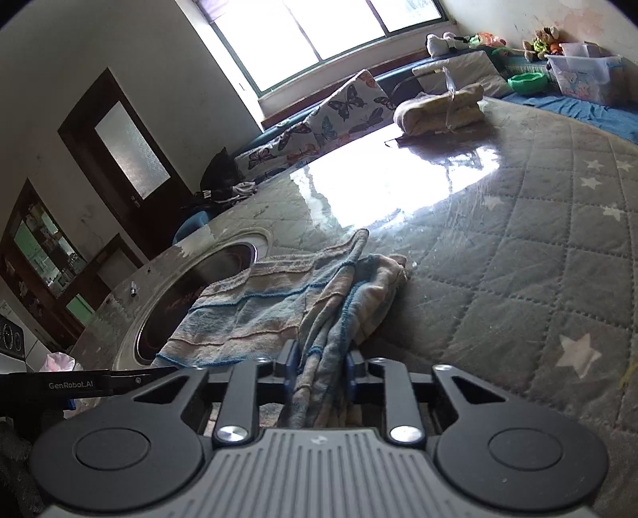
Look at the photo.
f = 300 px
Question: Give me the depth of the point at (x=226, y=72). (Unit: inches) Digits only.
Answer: 69.9

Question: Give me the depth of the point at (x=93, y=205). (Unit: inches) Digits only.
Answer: 89.7

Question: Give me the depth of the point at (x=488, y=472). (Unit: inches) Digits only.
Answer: 1.5

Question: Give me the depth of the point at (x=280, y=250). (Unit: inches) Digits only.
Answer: 14.0

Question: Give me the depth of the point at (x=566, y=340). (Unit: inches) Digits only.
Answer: 4.3

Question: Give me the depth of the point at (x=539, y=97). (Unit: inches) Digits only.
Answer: 42.1

